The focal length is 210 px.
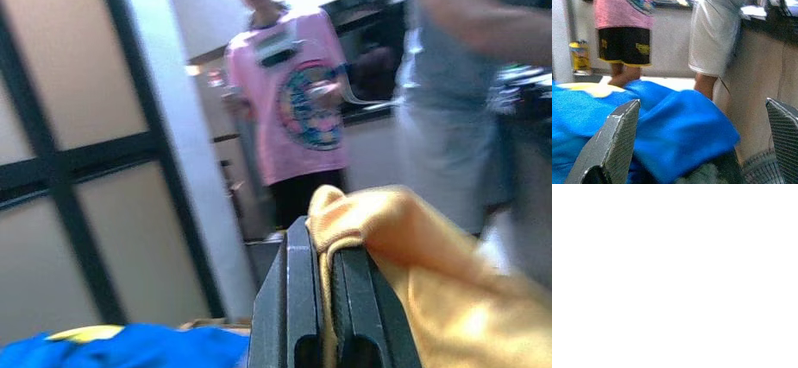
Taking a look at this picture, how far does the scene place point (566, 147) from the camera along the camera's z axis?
196 millimetres

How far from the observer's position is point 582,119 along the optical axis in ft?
0.67

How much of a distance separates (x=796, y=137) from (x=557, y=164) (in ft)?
0.66

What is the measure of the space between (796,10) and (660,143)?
82.2cm

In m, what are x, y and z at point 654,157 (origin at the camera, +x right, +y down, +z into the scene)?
(-0.020, 0.065, 0.217)

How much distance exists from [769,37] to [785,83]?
215mm

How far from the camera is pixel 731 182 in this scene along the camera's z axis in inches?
12.83

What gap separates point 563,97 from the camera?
8.92 inches

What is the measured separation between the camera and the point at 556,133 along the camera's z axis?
19.7 cm

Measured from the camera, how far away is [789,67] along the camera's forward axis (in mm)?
757

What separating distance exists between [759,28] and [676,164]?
2.863 feet

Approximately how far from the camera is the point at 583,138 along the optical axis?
19.6 cm

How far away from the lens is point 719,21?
3.285 ft

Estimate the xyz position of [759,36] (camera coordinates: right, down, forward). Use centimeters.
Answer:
(37.4, -24.9, 93.4)

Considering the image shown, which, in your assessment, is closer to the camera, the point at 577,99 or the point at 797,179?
the point at 797,179

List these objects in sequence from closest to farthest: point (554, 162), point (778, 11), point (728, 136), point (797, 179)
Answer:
point (797, 179) < point (554, 162) < point (728, 136) < point (778, 11)

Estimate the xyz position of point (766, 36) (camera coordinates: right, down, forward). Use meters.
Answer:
(0.384, -0.233, 0.882)

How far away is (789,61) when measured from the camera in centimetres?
75.7

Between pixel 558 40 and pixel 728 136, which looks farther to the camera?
pixel 558 40

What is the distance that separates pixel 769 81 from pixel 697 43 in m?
0.42

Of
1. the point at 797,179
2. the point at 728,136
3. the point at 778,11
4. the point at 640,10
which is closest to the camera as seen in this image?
the point at 797,179

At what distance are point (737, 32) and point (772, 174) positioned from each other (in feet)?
2.67
